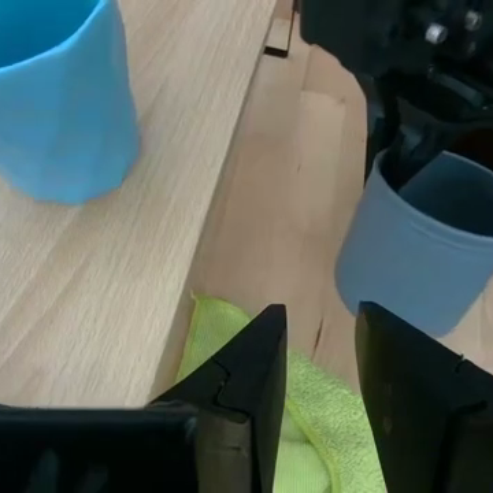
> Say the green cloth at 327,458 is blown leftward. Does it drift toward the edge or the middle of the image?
The middle.
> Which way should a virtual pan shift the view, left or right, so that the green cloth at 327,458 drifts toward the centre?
Right.
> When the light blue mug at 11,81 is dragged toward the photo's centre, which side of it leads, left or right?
Right.
